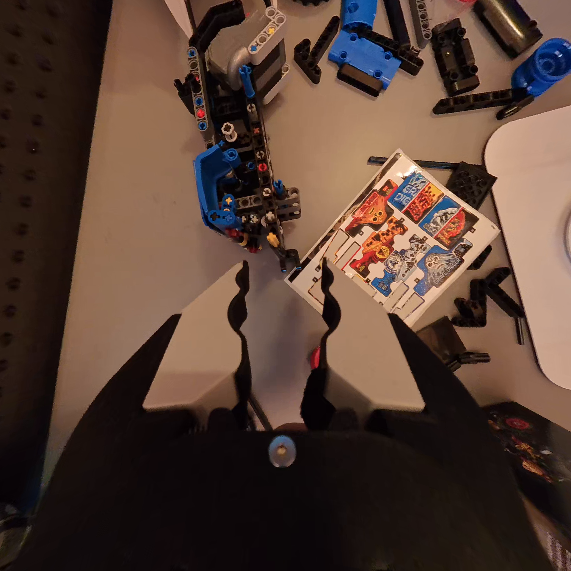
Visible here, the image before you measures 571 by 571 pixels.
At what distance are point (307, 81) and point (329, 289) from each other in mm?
202

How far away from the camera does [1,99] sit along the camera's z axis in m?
0.186

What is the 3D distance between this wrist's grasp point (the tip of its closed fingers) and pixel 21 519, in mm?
307

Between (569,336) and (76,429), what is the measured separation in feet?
1.031

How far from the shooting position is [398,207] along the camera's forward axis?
0.201m

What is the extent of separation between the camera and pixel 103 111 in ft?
0.680

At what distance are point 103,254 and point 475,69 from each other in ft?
1.133

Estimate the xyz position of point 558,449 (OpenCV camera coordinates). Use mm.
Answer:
(168, 101, 147)

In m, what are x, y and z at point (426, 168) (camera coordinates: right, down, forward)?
(0.120, -0.099, 0.203)

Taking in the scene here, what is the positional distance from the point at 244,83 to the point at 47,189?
0.577 feet

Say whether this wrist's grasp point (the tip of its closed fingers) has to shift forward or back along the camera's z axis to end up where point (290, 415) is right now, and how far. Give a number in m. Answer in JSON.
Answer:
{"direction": "forward", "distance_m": 0.052}

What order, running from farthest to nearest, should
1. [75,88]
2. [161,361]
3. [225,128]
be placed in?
[75,88] → [225,128] → [161,361]

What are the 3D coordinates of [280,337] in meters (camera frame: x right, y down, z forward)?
(-0.004, 0.045, 0.205)

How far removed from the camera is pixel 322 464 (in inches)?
1.87

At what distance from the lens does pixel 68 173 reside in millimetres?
197

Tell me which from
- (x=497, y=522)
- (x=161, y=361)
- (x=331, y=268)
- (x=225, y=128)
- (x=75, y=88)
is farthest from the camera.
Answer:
(x=75, y=88)

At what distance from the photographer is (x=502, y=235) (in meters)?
0.201

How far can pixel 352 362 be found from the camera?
2.88 inches

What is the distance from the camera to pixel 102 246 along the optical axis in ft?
0.680

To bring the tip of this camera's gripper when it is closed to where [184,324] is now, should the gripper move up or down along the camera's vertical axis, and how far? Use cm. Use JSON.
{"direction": "down", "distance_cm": 2.9}

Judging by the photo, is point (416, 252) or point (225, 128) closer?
point (225, 128)

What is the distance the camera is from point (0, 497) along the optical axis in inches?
7.43

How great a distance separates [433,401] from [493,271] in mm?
194

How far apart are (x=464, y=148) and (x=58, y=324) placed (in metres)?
0.374

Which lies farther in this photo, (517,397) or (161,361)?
(517,397)

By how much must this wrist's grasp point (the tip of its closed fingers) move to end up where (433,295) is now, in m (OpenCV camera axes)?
(0.123, 0.023, 0.048)

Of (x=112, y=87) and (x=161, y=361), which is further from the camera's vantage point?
(x=112, y=87)
